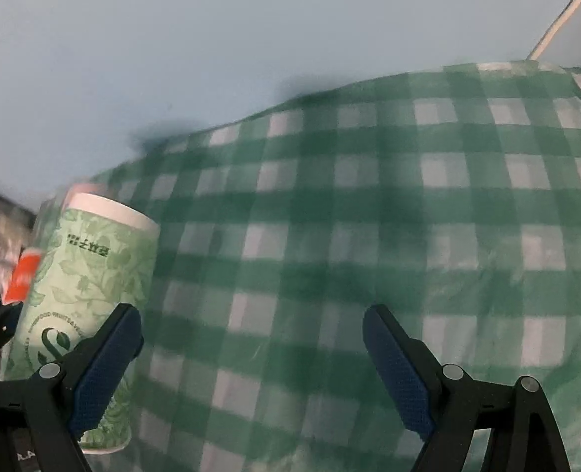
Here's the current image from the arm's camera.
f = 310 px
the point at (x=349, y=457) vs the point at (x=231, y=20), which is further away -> point at (x=231, y=20)
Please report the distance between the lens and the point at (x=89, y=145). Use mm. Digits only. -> 336
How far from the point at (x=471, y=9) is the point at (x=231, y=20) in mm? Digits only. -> 198
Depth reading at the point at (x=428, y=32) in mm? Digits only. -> 195
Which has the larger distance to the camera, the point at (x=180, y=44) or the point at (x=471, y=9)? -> point at (x=180, y=44)
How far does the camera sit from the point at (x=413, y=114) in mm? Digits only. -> 227
